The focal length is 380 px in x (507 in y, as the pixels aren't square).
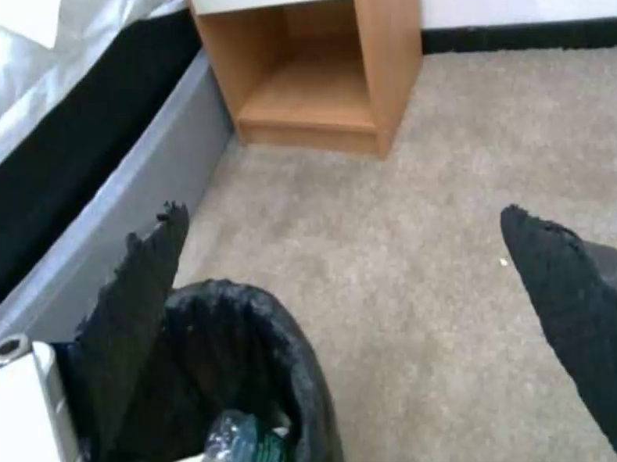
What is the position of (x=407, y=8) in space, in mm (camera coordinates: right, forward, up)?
(219, 831, 372)

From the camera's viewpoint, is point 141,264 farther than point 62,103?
No

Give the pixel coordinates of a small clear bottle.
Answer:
(245, 437)

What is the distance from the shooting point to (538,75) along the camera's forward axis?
80.9cm

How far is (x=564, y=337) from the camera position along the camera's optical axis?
3.69 inches

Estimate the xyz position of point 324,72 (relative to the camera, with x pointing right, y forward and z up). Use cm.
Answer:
(4.1, 94.0, 29.7)

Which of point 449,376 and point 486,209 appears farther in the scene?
point 486,209

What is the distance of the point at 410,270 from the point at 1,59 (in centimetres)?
67.1

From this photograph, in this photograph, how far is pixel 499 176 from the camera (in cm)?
69.9

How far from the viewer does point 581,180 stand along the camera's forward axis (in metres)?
0.642

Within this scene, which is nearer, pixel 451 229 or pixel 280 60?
pixel 451 229

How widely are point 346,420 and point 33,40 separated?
63.2cm

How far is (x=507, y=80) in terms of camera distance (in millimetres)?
829

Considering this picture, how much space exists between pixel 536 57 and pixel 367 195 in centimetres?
46.8

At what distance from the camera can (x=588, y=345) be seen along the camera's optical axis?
8.6 cm

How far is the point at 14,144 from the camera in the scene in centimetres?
59.1

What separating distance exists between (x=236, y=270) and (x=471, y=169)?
19.09 inches

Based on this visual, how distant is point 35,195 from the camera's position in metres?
0.632
